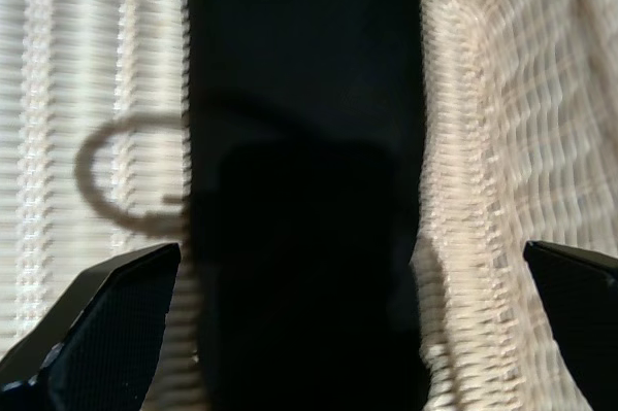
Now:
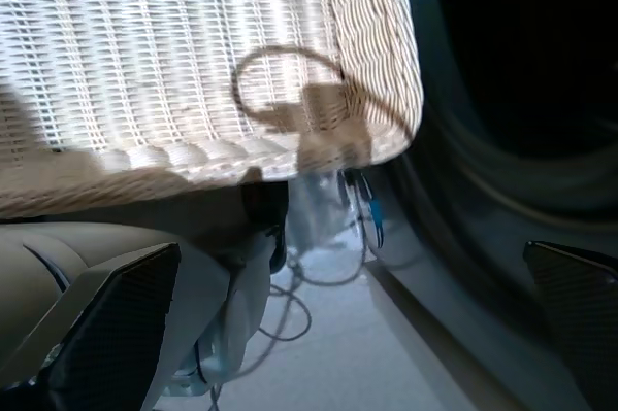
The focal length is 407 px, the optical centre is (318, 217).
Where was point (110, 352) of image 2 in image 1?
on the gripper
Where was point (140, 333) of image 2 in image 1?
on the gripper
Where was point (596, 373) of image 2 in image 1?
on the gripper
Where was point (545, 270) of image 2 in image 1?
on the gripper
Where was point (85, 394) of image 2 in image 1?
on the gripper
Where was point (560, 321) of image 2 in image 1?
on the gripper
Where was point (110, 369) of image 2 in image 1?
on the gripper
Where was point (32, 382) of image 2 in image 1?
on the gripper
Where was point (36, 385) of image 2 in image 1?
on the gripper
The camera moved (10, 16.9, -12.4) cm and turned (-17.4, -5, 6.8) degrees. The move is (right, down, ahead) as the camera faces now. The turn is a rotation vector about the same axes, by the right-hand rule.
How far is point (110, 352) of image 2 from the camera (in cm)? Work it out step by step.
Match in image 1: it moves with the camera, so can't triangulate
Depth ≈ 7.6 cm
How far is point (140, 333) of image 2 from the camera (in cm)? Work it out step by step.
Match in image 1: it moves with the camera, so can't triangulate
Depth ≈ 8.7 cm
